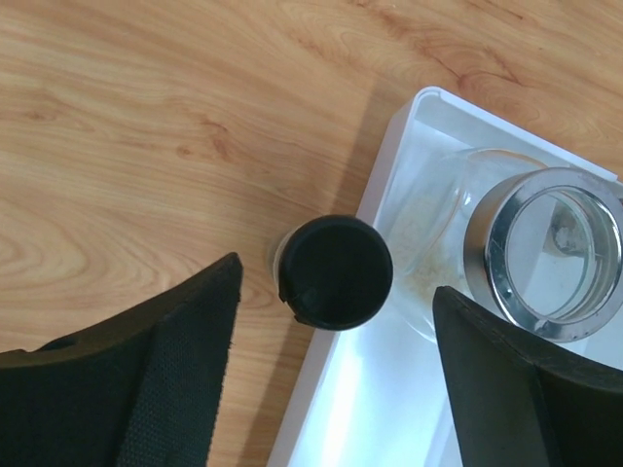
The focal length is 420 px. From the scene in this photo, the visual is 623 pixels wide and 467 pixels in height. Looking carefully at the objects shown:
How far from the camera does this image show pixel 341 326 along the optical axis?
0.145m

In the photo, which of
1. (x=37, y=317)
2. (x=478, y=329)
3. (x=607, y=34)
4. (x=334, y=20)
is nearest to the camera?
(x=478, y=329)

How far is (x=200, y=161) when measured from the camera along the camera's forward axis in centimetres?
24.0

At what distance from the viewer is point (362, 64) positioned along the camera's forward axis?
10.12 inches

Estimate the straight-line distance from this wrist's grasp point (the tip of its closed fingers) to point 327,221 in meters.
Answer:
0.025

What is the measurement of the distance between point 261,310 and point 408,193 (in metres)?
0.113

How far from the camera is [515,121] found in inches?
10.77

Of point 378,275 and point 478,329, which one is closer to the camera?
point 478,329

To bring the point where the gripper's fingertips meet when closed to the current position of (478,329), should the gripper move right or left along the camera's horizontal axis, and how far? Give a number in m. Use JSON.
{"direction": "right", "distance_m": 0.032}

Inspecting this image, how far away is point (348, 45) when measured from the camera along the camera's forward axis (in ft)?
0.840

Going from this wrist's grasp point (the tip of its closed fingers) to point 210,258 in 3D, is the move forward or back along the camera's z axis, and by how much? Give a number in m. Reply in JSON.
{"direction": "forward", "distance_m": 0.091}

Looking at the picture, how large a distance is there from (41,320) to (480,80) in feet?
0.966

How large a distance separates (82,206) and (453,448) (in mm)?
260

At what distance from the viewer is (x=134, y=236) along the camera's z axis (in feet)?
0.767

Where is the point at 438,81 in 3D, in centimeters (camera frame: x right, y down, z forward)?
(8.2, -9.8, 26.5)

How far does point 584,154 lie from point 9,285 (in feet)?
1.184

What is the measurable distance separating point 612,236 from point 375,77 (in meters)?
0.161

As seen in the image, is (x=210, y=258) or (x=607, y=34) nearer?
(x=210, y=258)

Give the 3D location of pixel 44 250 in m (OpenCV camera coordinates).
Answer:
(-0.139, 0.009, 0.227)

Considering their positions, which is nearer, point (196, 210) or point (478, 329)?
point (478, 329)

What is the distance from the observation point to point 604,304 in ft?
0.516

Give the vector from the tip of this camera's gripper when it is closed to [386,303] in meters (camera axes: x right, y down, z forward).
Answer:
(0.038, 0.022, 0.105)

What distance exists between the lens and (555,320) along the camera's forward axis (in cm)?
15.4

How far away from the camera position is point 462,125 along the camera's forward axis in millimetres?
241

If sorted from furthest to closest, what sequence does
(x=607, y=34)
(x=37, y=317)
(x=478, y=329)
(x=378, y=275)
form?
(x=607, y=34), (x=37, y=317), (x=378, y=275), (x=478, y=329)

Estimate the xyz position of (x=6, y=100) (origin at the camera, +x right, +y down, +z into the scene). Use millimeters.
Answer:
(-157, -69, 226)
